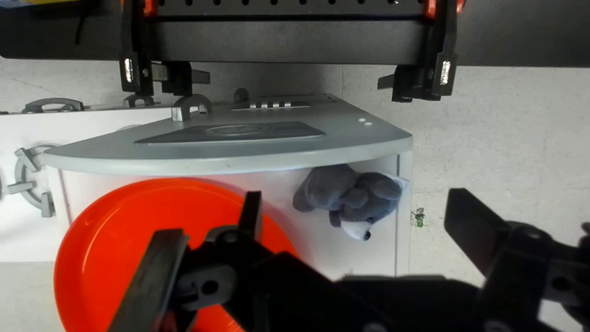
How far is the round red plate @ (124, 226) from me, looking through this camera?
approx. 245 millimetres
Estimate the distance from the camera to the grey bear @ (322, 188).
approx. 191 millimetres
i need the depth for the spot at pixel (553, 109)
approx. 986 millimetres
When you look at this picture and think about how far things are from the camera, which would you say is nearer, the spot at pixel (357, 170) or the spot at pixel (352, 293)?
the spot at pixel (352, 293)
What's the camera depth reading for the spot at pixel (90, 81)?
approx. 1050 millimetres
